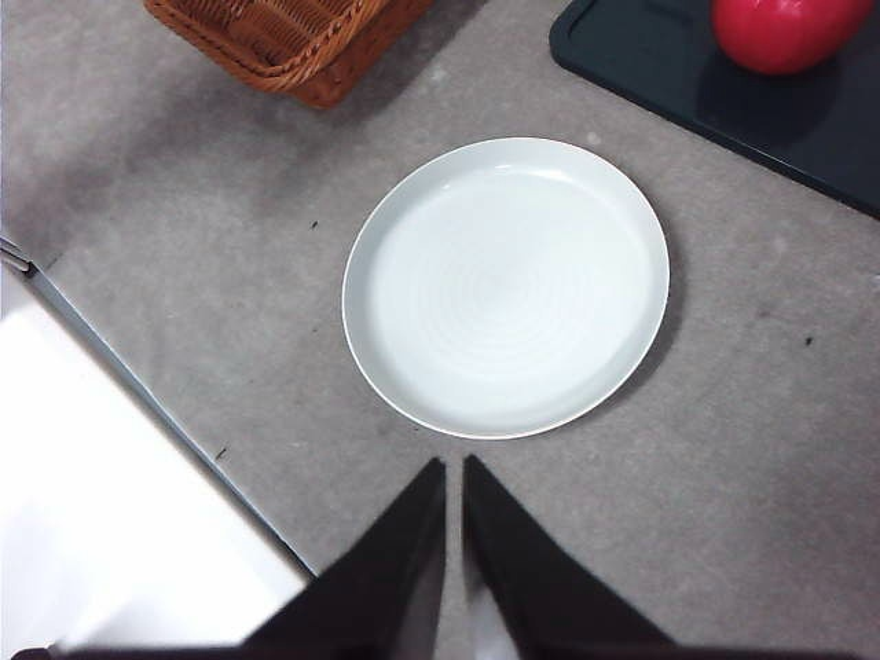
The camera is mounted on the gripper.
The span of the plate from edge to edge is 0.186 m.
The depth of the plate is 0.362 m.
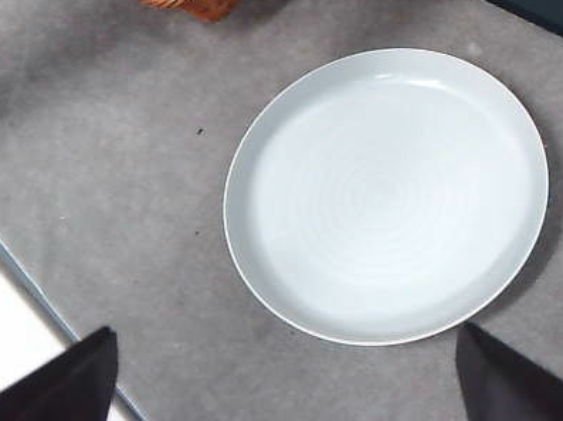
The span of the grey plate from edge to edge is 0.186 m.
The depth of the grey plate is 0.377 m.
